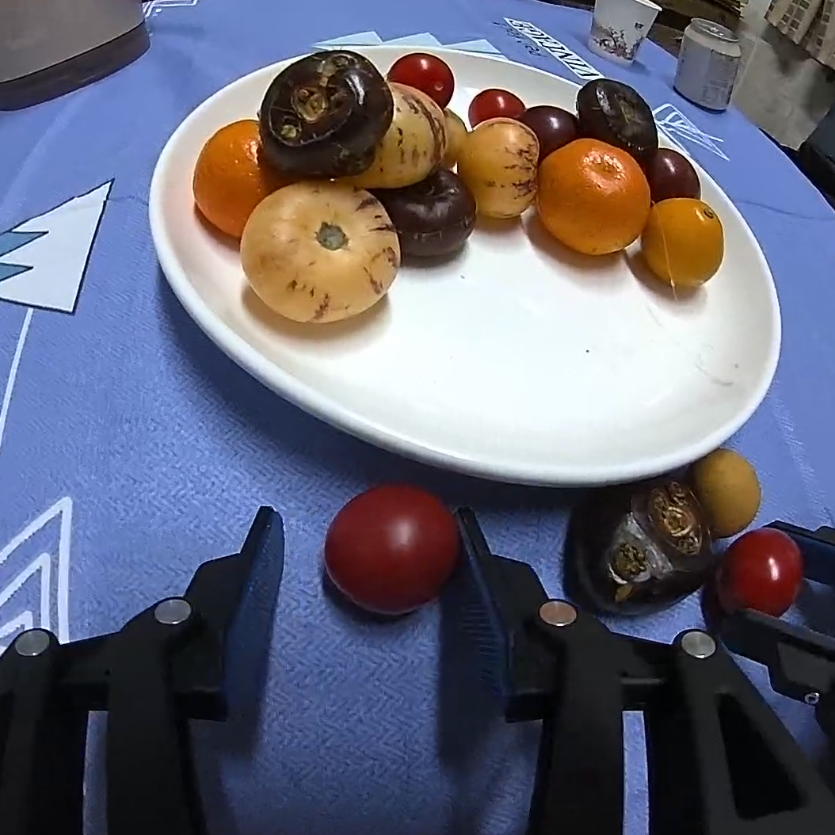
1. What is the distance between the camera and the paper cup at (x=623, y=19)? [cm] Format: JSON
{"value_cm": 32.4}
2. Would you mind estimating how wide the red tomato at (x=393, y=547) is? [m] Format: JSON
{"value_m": 0.029}
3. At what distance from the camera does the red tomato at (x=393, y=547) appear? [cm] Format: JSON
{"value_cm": 10.0}
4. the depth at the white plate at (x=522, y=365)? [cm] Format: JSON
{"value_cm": 15.1}
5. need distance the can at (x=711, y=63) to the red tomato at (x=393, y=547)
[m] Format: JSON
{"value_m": 0.521}
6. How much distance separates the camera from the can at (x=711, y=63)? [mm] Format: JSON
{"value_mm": 298}
